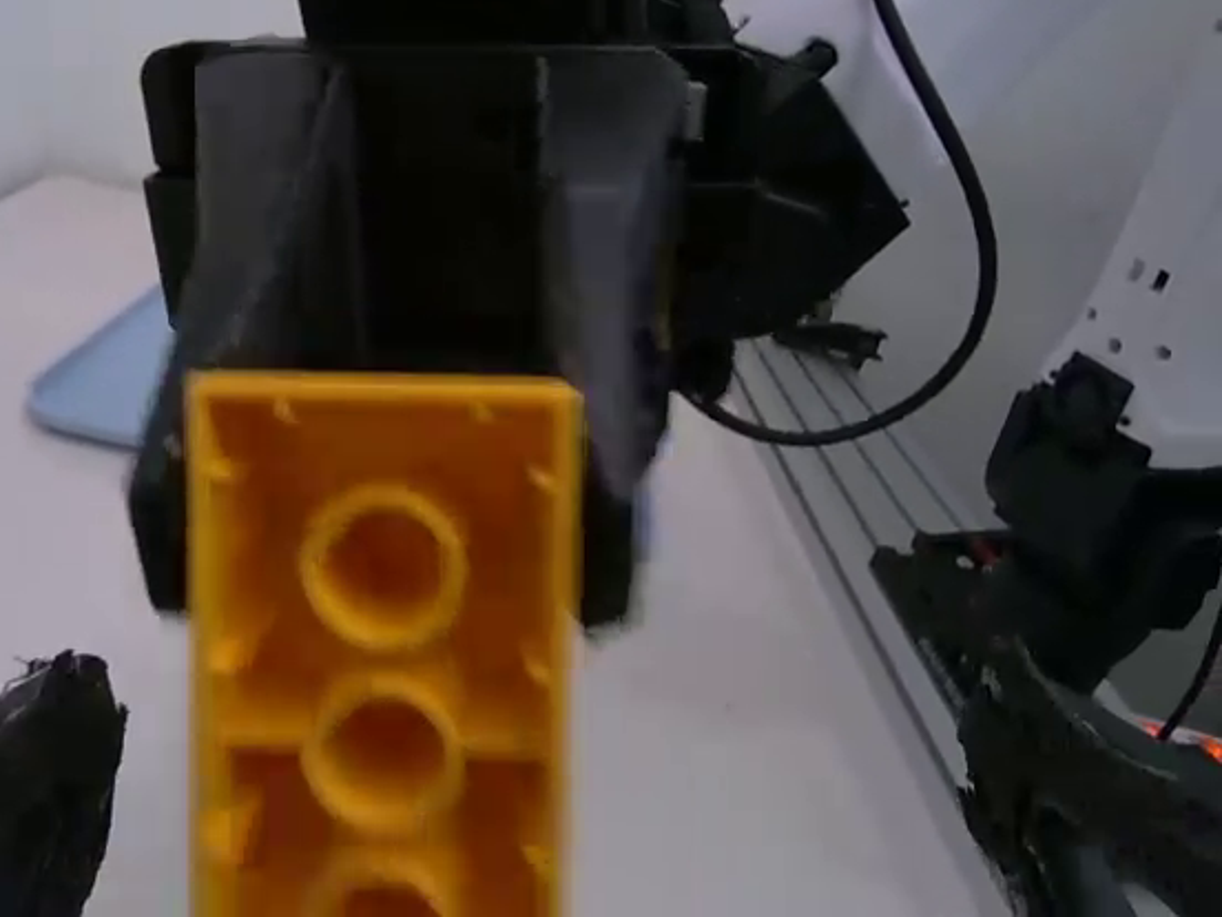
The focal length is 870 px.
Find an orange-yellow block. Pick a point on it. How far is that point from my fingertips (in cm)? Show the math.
Where the fingertips would meet: at (537, 707), depth ≈ 9.5 cm
Orange-yellow block: at (384, 519), depth ≈ 6.6 cm
Forward = object depth - fingertip depth = 6.6 - 9.5 = -2.9 cm
Right of the fingertips ≈ -1.2 cm
Down from the fingertips ≈ -2.5 cm
Total distance = sqrt(forward^2 + right^2 + down^2) = sqrt((-2.9)^2 + (-1.2)^2 + (-2.5)^2) = 4.0 cm
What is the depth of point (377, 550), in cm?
6.7
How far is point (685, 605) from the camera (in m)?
0.49
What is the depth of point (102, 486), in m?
0.46
